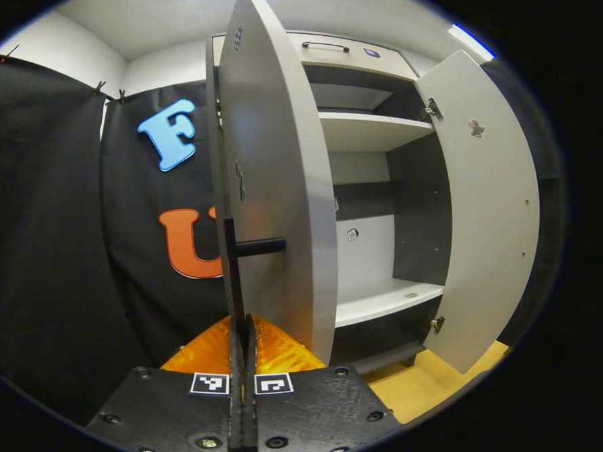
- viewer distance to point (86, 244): 18.8 inches
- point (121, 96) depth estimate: 22.3 inches
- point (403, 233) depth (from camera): 23.3 inches
